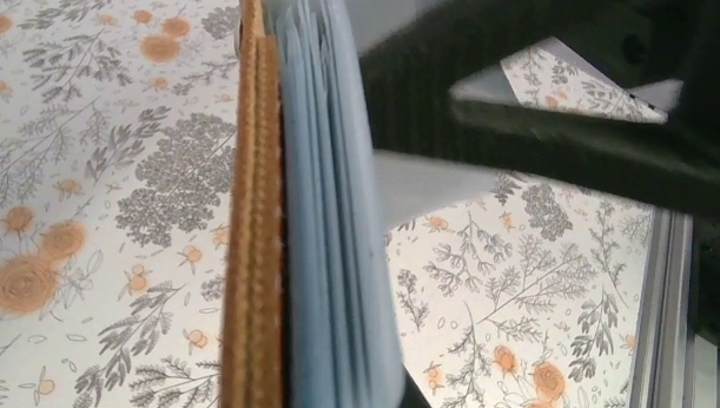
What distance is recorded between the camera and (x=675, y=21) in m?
0.116

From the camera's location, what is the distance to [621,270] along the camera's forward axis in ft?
1.735

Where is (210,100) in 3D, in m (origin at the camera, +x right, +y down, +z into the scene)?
(-0.150, -0.103, 0.495)

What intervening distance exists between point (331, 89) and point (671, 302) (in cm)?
55.5

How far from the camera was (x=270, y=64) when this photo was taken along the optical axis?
0.258 feet

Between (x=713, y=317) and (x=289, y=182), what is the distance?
569 millimetres

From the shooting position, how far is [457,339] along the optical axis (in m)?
0.429

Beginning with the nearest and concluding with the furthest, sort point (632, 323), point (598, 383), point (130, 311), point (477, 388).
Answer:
point (130, 311)
point (477, 388)
point (598, 383)
point (632, 323)

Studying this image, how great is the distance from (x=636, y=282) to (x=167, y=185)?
45.7 cm

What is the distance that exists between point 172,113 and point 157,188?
0.088 metres

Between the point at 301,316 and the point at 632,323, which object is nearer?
the point at 301,316

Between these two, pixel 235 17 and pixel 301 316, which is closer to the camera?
pixel 301 316

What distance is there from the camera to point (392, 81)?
0.255 feet

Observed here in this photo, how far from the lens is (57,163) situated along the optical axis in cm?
40.6

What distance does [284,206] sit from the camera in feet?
0.224

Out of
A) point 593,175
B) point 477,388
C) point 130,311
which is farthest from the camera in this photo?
point 477,388

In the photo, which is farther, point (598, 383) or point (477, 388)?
point (598, 383)

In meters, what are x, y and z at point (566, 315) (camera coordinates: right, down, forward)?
(0.184, 0.100, 0.476)

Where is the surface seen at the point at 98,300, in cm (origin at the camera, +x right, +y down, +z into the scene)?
(-18.9, 6.9, 35.7)

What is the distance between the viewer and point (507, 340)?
1.453 ft

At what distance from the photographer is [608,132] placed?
0.090 meters

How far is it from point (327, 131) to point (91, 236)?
373 mm

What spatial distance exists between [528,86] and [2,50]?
1.947ft
